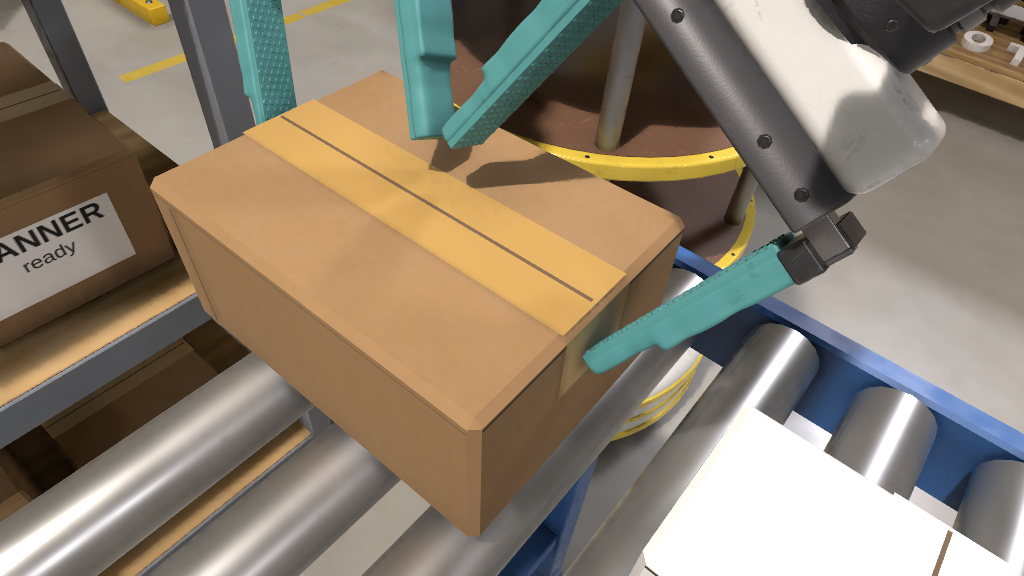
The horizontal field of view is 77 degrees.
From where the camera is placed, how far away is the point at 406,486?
45.69 inches

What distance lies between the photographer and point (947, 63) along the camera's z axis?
202.0 cm

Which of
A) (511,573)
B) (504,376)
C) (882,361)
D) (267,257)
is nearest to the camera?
(504,376)

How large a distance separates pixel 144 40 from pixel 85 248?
188.7cm

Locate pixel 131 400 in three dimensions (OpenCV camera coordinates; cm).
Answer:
(-56.1, 16.6, 95.8)

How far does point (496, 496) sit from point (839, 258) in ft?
0.57

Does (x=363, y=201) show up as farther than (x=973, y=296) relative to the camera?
No

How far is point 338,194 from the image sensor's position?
32.0 centimetres

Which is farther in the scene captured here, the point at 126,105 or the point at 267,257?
the point at 126,105

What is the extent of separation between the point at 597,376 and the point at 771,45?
18.1 cm

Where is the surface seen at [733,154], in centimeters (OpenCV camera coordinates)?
(25.8, -15.6, 75.9)

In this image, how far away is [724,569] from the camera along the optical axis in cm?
25.8

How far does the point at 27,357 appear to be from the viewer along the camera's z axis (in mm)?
644

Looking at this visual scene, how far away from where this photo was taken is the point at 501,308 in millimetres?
273

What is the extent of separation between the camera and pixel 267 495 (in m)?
0.33

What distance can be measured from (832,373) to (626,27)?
38.6 cm

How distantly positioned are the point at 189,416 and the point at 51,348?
41.4 cm

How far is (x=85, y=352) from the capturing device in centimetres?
65.3

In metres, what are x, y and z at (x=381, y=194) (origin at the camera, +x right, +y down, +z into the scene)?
(-0.064, -0.046, 0.321)

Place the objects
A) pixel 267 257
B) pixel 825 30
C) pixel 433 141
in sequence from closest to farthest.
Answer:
pixel 825 30 < pixel 267 257 < pixel 433 141

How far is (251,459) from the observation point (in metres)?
1.01

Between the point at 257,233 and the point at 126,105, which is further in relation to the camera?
the point at 126,105

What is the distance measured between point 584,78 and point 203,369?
0.71m
